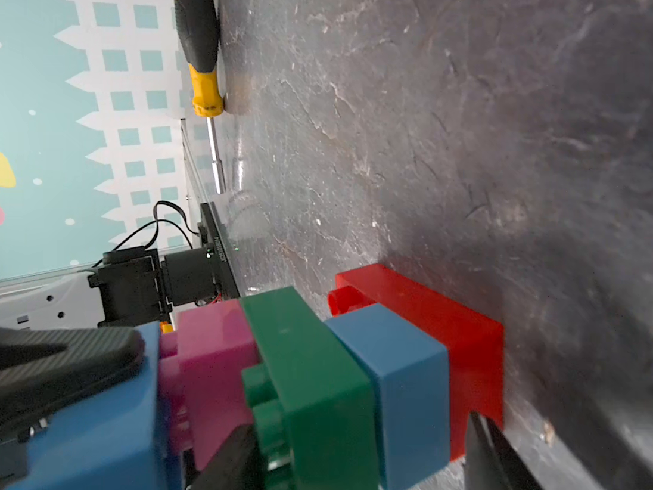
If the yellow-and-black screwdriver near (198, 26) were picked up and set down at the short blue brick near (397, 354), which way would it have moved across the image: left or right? right
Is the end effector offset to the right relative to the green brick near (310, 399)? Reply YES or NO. YES
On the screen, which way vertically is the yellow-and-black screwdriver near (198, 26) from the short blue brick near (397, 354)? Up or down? up
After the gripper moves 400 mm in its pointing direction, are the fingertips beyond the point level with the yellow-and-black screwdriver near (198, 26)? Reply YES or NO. YES
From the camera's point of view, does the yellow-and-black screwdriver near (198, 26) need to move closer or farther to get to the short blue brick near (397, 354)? closer
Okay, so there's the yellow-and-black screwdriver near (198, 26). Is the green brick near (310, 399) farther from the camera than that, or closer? closer
